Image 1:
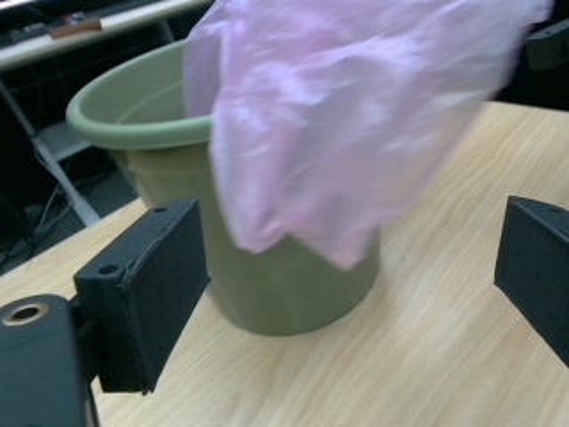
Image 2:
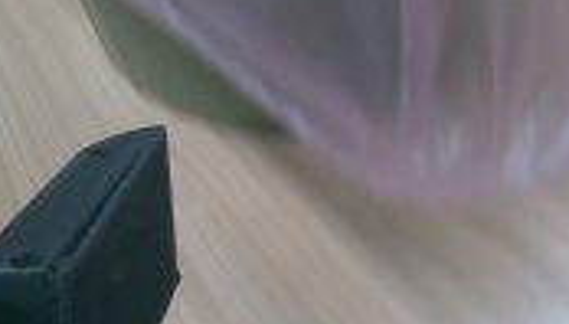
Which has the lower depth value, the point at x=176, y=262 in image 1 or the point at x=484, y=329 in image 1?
point at x=176, y=262 in image 1
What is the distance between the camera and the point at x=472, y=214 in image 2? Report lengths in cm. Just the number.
20.8
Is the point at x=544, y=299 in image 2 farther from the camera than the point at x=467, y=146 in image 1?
Nope.
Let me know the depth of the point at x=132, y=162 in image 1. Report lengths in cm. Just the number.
22.1
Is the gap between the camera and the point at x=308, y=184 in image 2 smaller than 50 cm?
Yep.
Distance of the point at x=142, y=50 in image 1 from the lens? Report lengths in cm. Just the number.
201.1
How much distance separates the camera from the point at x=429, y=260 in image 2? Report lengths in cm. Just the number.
20.0
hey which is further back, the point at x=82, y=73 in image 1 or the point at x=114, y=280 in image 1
point at x=82, y=73 in image 1
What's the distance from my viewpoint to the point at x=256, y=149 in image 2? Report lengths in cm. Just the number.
23.1
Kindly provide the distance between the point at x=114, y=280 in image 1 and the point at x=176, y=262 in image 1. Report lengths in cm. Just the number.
1.8
